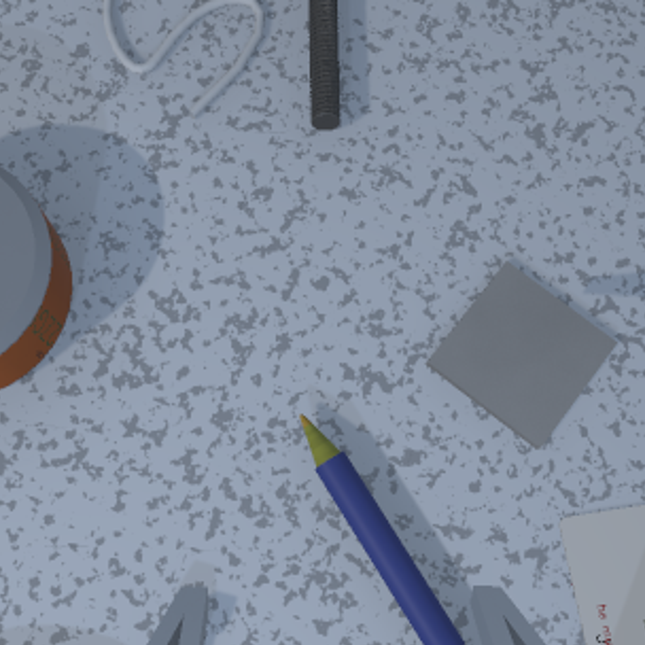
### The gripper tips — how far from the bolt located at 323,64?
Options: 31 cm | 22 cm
22 cm

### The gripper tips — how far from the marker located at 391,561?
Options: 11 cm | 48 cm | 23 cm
11 cm

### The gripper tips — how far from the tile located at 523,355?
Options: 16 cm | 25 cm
16 cm

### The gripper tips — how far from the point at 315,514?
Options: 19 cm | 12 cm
12 cm

